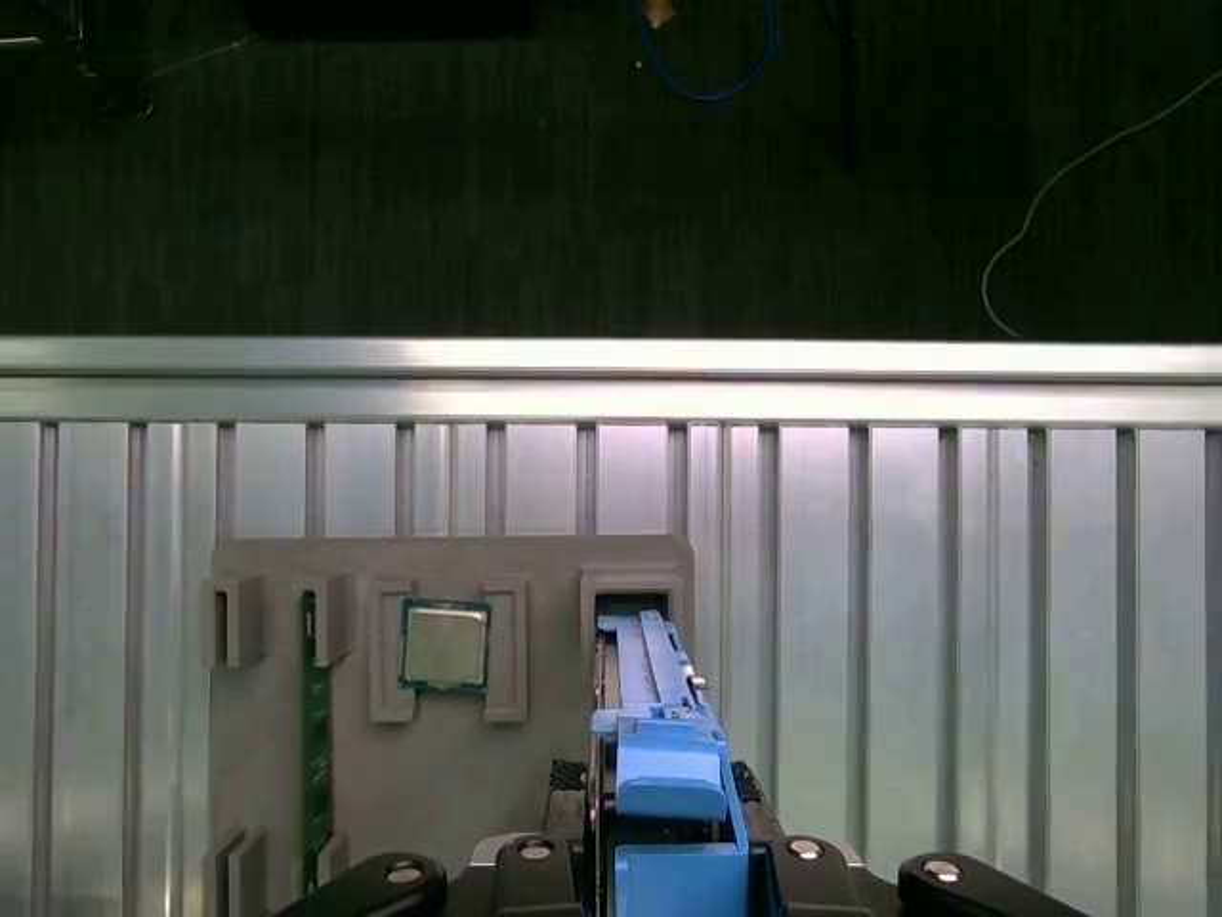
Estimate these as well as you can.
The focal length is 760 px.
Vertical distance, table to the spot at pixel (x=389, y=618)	0.6 in
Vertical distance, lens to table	12.9 in
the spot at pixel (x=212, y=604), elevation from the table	1.2 in
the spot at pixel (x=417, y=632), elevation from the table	0.8 in
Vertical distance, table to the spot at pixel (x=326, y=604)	1.1 in
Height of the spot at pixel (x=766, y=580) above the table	0.0 in
